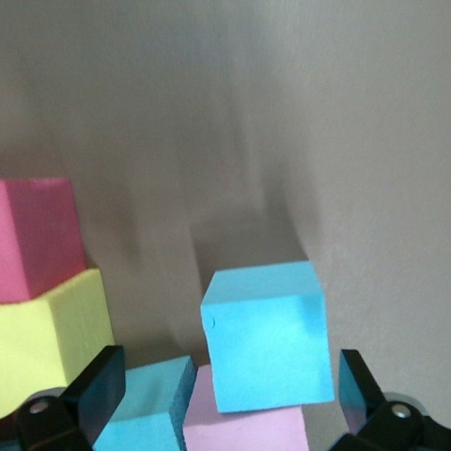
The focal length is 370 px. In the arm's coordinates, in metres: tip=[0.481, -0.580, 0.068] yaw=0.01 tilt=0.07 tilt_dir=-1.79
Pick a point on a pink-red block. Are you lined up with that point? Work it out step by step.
Pink-red block: pixel (13, 235)
Going straight down, the gripper lands at: (233, 361)
Gap right in the picture ≈ -0.106 m
Gap up in the picture ≈ 0.059 m
Picture right, in the arm's axes = (cos(yaw), sin(yaw)) = (cos(0.01), sin(0.01)) = (1.000, 0.010)
Picture up, in the arm's axes = (-sin(yaw), cos(yaw)) = (-0.010, 1.000)
Move = gap right × picture right + gap up × picture up = -0.106 × (1.000, 0.010) + 0.059 × (-0.010, 1.000) = (-0.107, 0.058) m
Target = tip + move = (0.481, -0.580) + (-0.107, 0.058) = (0.374, -0.522) m
Length of the move = √((-0.107)² + 0.058²) = 0.122 m
Lined up (within 0.02 m)? 0.122 ≥ 0.02, so no
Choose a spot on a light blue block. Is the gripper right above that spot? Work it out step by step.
Light blue block: pixel (267, 336)
Going straight down, the gripper lands at: (233, 361)
Gap right in the picture ≈ 0.015 m
Gap up in the picture ≈ 0.012 m
Picture right, in the arm's axes = (cos(yaw), sin(yaw)) = (cos(0.01), sin(0.01)) = (1.000, 0.010)
Picture up, in the arm's axes = (-sin(yaw), cos(yaw)) = (-0.010, 1.000)
Move = gap right × picture right + gap up × picture up = 0.015 × (1.000, 0.010) + 0.012 × (-0.010, 1.000) = (0.015, 0.012) m
Target = tip + move = (0.481, -0.580) + (0.015, 0.012) = (0.496, -0.568) m
Length of the move = √(0.015² + 0.012²) = 0.019 m
Lined up (within 0.02 m)? 0.019 < 0.02, so yes
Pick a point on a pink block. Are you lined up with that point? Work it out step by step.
Pink block: pixel (243, 428)
Going straight down, the gripper lands at: (233, 361)
Gap right in the picture ≈ 0.004 m
Gap up in the picture ≈ -0.033 m
Picture right, in the arm's axes = (cos(yaw), sin(yaw)) = (cos(0.01), sin(0.01)) = (1.000, 0.010)
Picture up, in the arm's axes = (-sin(yaw), cos(yaw)) = (-0.010, 1.000)
Move = gap right × picture right + gap up × picture up = 0.004 × (1.000, 0.010) + (-0.033) × (-0.010, 1.000) = (0.004, -0.033) m
Target = tip + move = (0.481, -0.580) + (0.004, -0.033) = (0.485, -0.613) m
Length of the move = √(0.004² + (-0.033)²) = 0.033 m
Lined up (within 0.02 m)? 0.033 ≥ 0.02, so no
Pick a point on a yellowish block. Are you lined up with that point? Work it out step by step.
Yellowish block: pixel (27, 342)
Going straight down, the gripper lands at: (233, 361)
Gap right in the picture ≈ -0.103 m
Gap up in the picture ≈ 0.006 m
Picture right, in the arm's axes = (cos(yaw), sin(yaw)) = (cos(0.01), sin(0.01)) = (1.000, 0.010)
Picture up, in the arm's axes = (-sin(yaw), cos(yaw)) = (-0.010, 1.000)
Move = gap right × picture right + gap up × picture up = -0.103 × (1.000, 0.010) + 0.006 × (-0.010, 1.000) = (-0.103, 0.005) m
Target = tip + move = (0.481, -0.580) + (-0.103, 0.005) = (0.378, -0.575) m
Length of the move = √((-0.103)² + 0.005²) = 0.103 m
Lined up (within 0.02 m)? 0.103 ≥ 0.02, so no
